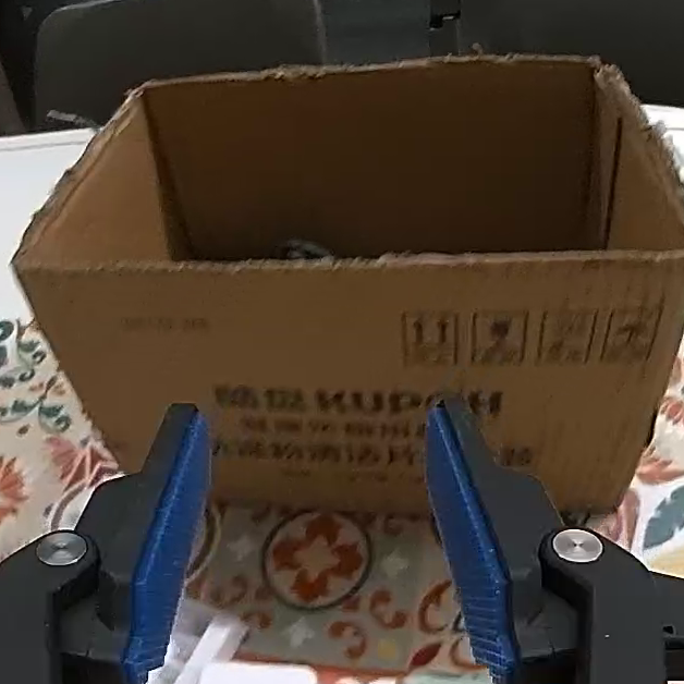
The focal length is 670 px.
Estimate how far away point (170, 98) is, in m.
0.326
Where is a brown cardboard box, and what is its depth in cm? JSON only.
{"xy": [507, 222], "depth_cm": 34.2}
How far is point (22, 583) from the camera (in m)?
0.067
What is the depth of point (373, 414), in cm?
23.1
